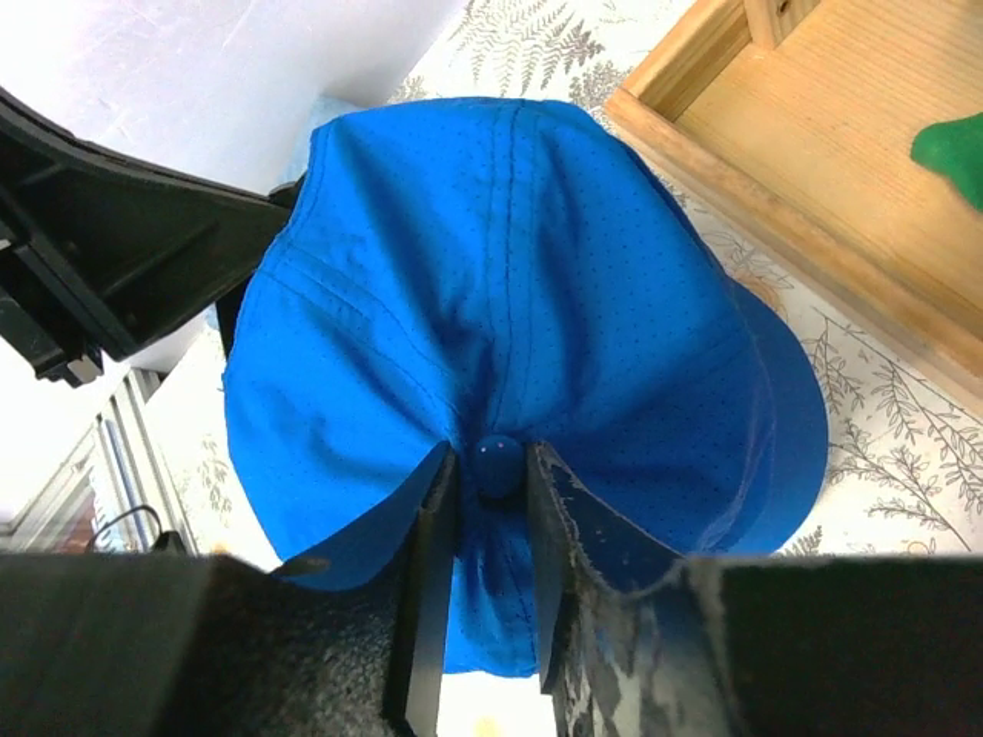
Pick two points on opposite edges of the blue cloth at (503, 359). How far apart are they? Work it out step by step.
Actual span ~ 14.9 cm
Endpoints: (246, 491), (710, 254)
Apparent span = sqrt((710 - 246)**2 + (491 - 254)**2) = 521 px
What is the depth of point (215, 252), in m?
0.22
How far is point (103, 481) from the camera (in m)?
0.65
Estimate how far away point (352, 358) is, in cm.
15.9
